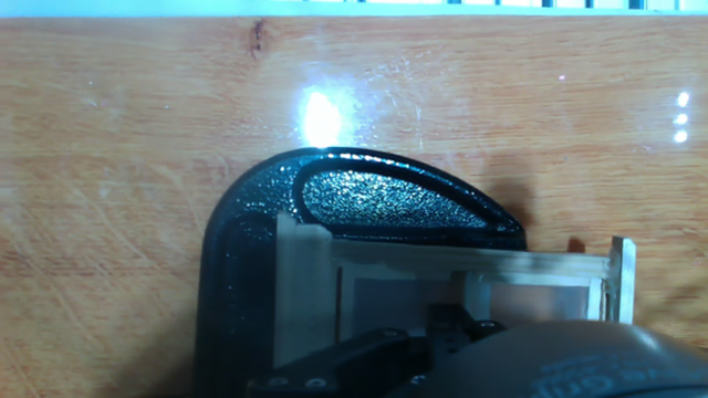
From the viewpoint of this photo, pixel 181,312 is 22.6 cm away.
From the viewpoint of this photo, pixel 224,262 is 21.2 cm away.
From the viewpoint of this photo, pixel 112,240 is 22.2 cm away.
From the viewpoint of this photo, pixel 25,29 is 21.5 cm away.
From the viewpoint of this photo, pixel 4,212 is 21.7 cm away.
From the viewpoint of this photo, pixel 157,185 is 22.3 cm away.
